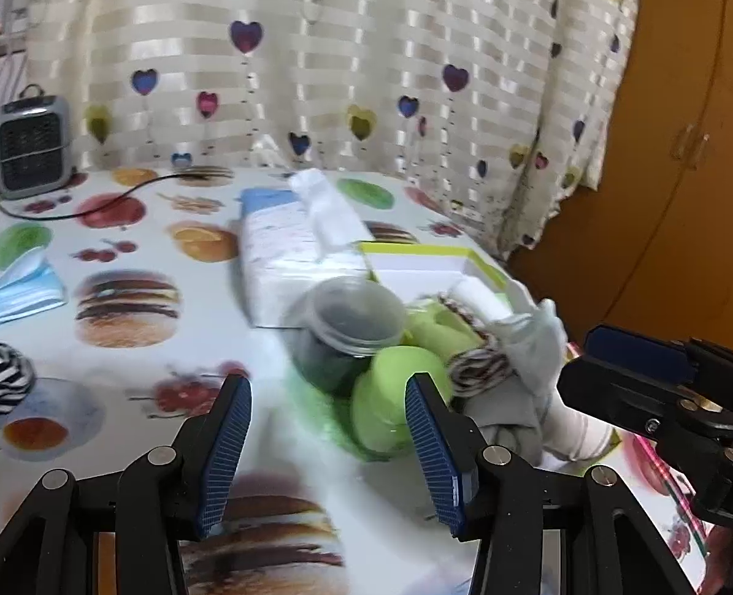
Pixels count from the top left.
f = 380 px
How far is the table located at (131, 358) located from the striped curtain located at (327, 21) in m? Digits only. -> 0.614
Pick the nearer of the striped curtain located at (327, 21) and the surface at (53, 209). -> surface at (53, 209)
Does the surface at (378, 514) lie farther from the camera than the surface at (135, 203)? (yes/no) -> no
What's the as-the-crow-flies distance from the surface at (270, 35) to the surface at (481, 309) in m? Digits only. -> 0.576
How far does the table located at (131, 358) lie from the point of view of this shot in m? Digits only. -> 0.230
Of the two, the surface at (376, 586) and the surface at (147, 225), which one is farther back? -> surface at (147, 225)
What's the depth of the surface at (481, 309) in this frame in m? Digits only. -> 0.301
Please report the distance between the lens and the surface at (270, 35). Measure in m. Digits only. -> 0.527
